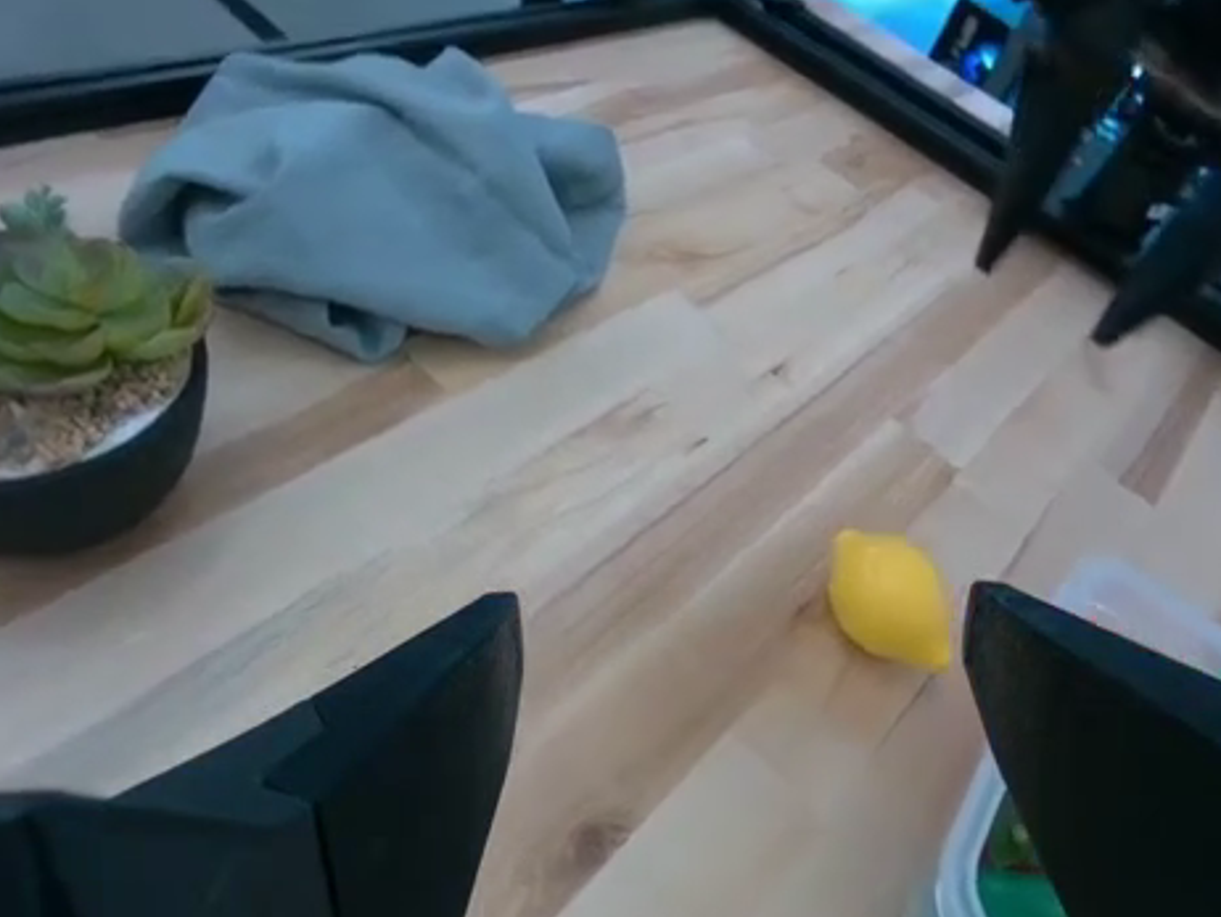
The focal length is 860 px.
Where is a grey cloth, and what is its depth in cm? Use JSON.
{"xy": [384, 207], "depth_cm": 35.2}
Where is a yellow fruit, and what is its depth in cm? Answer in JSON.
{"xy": [891, 609], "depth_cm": 31.8}
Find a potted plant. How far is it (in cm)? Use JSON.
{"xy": [3, 344], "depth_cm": 23.0}
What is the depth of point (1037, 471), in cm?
45.3
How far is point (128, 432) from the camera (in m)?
0.240
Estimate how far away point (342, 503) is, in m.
0.316
